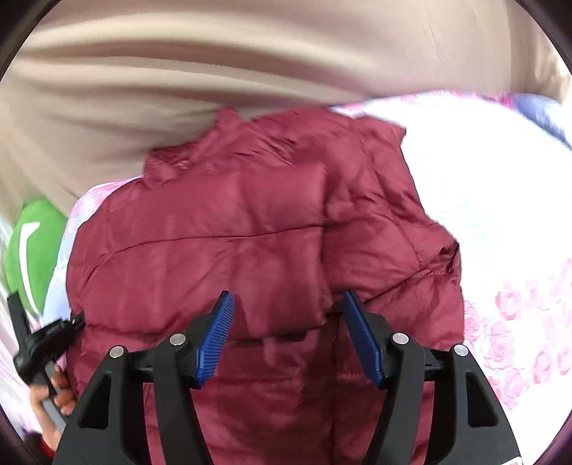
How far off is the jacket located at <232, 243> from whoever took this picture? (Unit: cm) 14.3 centimetres
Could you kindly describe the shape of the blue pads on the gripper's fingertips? Narrow, slanted and pointed at the top
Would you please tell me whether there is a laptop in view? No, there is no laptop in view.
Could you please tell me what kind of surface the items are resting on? They appear to be on a bed-like surface covered with a white, pink-patterned cloth.
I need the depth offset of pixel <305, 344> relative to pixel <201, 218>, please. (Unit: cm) -3.0 centimetres
